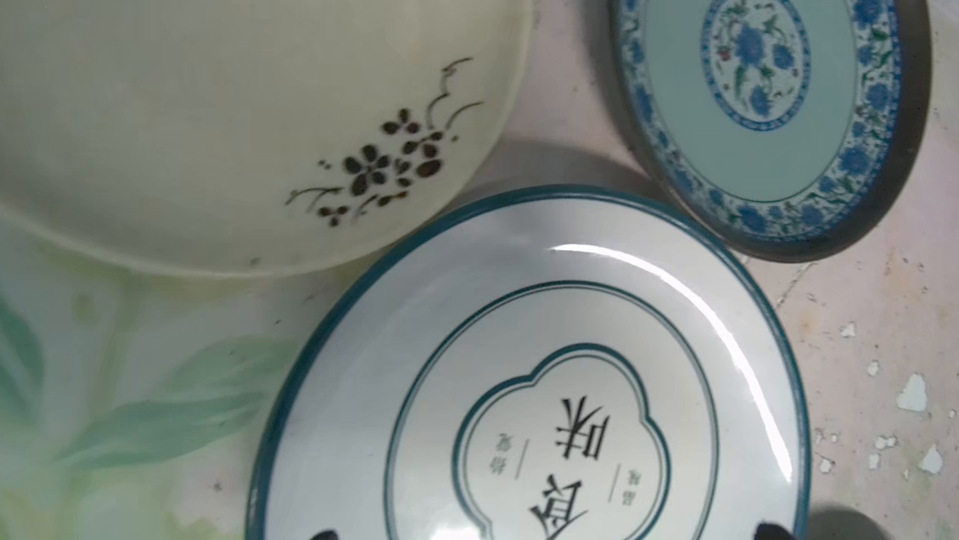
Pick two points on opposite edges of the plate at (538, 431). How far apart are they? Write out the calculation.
Physical size ≈ 18.6 cm
Edges: (271, 419), (806, 422)
Size in pixels = √((806 − 271)² + (422 − 419)²) = 535 px
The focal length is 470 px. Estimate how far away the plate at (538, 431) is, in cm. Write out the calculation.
Distance = focal length × physical size / size in pixels = 470 × 18.6 / 535 = 16.3 cm
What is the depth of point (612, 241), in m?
0.16
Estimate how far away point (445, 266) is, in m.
0.14
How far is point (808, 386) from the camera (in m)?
0.20
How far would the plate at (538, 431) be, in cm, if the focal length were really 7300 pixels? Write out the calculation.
Distance = focal length × physical size / size in pixels = 7300 × 18.6 / 535 = 253.8 cm
